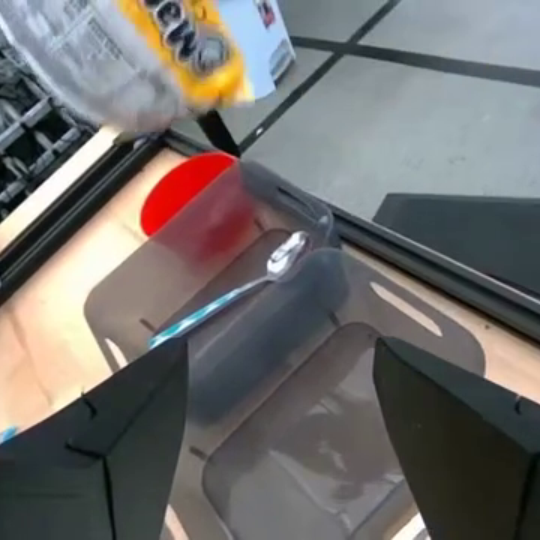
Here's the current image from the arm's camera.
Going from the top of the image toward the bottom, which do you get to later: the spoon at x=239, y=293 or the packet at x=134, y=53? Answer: the spoon
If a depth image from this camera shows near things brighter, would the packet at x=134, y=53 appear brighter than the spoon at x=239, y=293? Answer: yes
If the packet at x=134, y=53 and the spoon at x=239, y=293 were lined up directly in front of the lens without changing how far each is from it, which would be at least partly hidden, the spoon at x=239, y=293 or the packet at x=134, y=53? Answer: the spoon
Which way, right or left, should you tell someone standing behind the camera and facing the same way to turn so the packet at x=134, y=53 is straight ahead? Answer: left
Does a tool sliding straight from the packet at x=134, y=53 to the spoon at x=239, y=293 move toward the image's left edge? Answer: no
